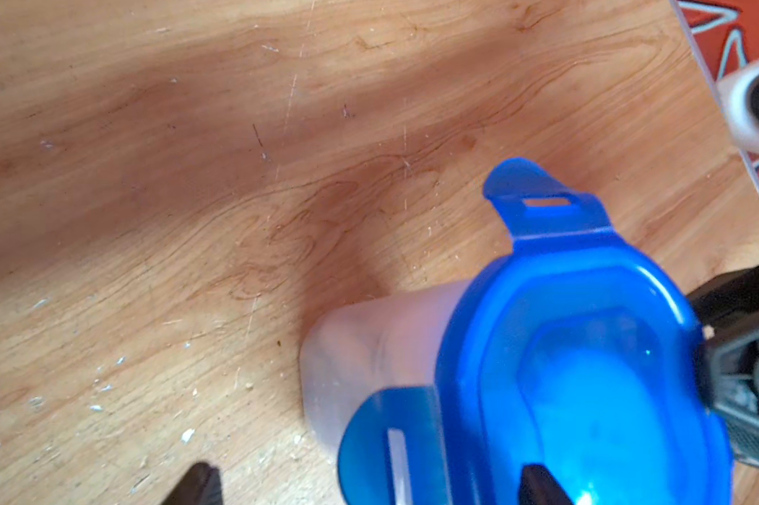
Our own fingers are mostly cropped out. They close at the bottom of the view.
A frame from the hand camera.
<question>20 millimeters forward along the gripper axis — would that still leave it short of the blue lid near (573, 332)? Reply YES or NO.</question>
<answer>YES</answer>
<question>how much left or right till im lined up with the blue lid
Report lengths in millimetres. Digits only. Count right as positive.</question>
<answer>49</answer>
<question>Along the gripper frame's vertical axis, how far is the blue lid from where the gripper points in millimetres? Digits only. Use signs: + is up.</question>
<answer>10</answer>
